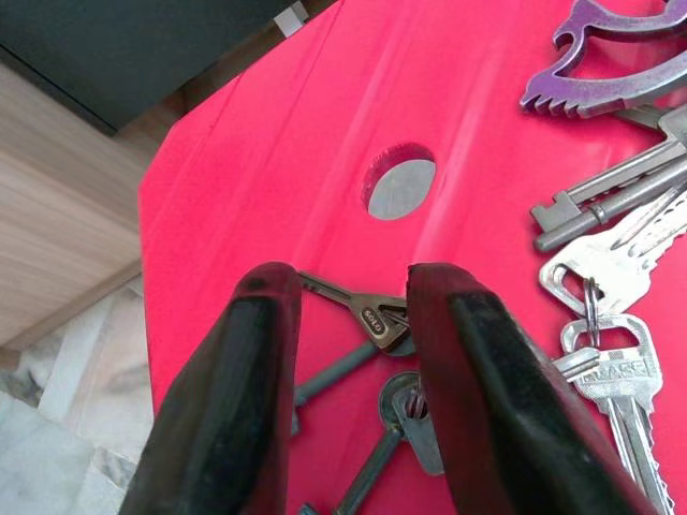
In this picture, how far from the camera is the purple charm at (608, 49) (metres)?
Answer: 0.146 metres
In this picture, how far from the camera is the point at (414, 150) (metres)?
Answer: 0.173 metres
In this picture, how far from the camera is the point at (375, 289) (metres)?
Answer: 0.153 metres
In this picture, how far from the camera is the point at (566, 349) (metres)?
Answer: 0.114 metres
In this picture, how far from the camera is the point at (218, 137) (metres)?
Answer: 0.232 metres
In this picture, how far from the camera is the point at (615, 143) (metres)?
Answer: 0.133 metres
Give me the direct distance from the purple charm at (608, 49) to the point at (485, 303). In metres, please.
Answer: 0.125 metres
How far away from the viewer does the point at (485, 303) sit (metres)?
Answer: 0.074 metres
